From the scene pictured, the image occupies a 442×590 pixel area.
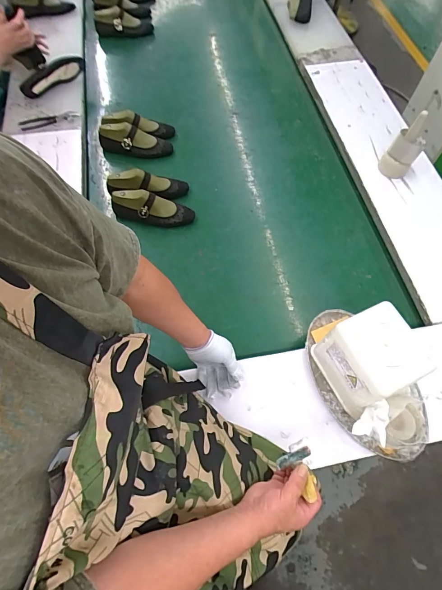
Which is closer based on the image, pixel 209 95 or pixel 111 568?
pixel 111 568

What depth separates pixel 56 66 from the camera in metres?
1.23

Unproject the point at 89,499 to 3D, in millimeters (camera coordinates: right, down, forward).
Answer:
(-104, 162, 266)

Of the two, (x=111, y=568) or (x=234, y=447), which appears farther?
(x=234, y=447)

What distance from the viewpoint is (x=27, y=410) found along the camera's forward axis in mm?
219

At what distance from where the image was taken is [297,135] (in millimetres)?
1209

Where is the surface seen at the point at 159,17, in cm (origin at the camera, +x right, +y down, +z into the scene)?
(-31.9, -144.4, 175.1)

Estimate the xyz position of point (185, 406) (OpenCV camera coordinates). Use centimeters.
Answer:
(-6.3, 19.9, 59.8)

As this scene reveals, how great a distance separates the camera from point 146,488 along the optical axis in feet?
1.53

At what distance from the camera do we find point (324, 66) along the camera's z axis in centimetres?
136.3

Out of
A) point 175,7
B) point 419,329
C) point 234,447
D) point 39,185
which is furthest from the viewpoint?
point 175,7

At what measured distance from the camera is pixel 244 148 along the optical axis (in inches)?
47.78

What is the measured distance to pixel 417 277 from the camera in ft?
2.90

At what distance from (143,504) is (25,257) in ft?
1.25

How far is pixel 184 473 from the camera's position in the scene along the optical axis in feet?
1.75

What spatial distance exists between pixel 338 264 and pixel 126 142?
2.600 feet

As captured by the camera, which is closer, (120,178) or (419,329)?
(419,329)

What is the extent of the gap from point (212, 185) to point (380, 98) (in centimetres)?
73.1

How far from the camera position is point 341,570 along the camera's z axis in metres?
1.20

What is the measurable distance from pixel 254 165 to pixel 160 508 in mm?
1038

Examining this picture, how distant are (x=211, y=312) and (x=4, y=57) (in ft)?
3.77

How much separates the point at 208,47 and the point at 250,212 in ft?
3.37

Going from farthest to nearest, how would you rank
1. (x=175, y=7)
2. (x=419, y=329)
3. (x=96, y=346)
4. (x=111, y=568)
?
(x=175, y=7) > (x=419, y=329) > (x=111, y=568) > (x=96, y=346)
